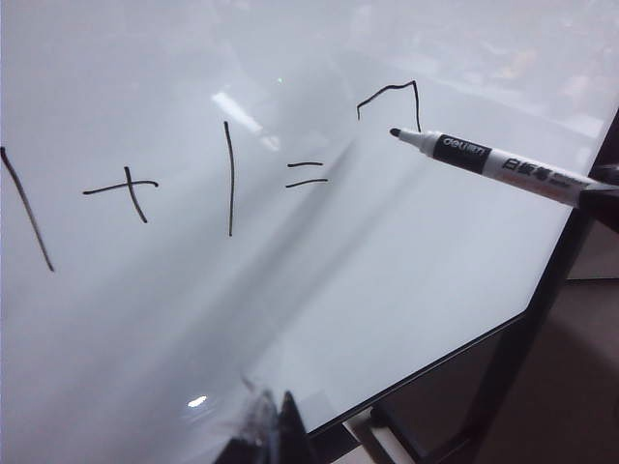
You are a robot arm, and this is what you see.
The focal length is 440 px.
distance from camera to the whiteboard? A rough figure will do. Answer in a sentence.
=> Its depth is about 24 centimetres.
